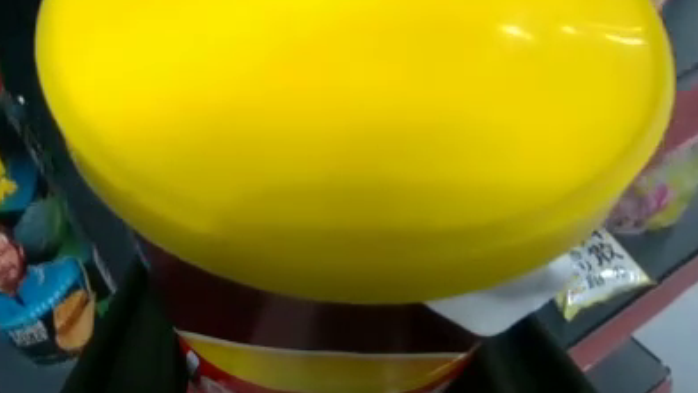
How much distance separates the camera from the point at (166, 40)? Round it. 6 centimeters.
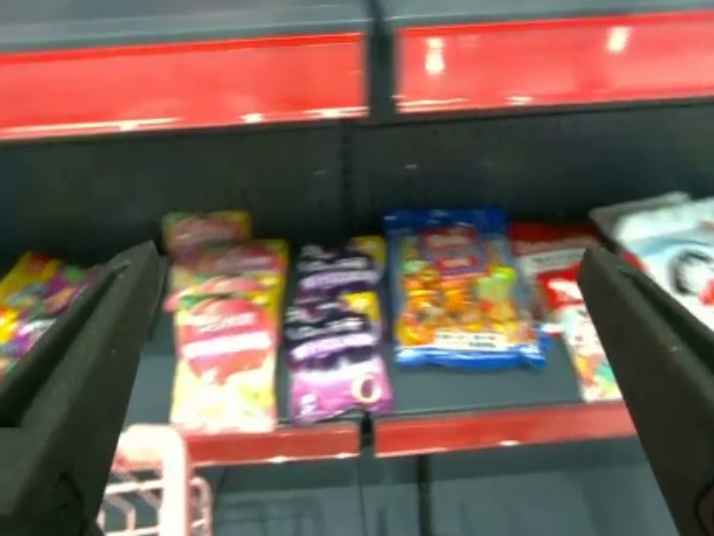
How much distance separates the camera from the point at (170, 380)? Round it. 60 centimeters.
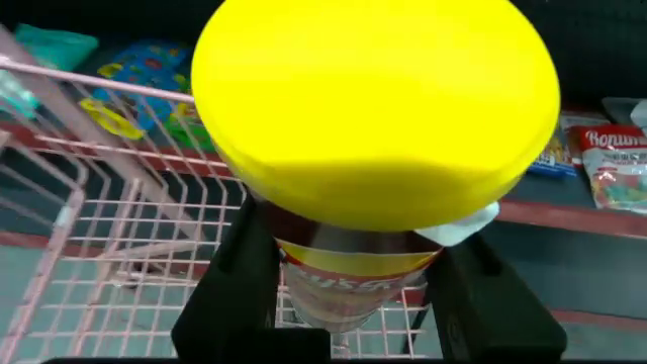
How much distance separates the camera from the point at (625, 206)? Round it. 56 centimeters.
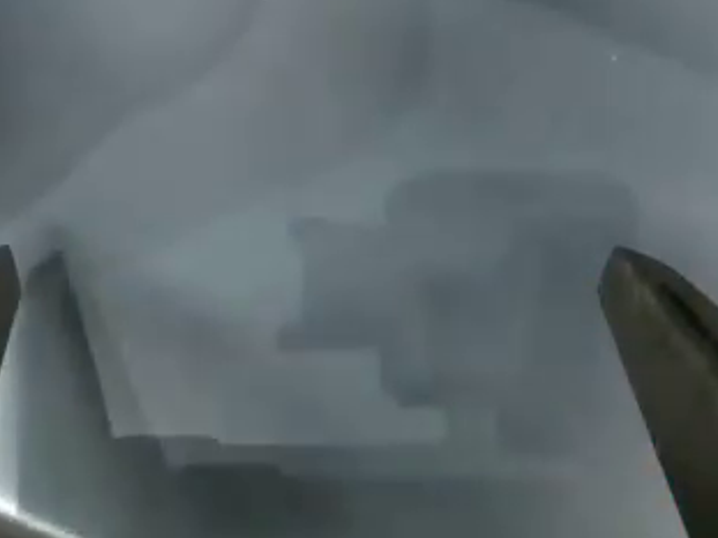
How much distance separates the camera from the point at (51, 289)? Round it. 14 centimeters.
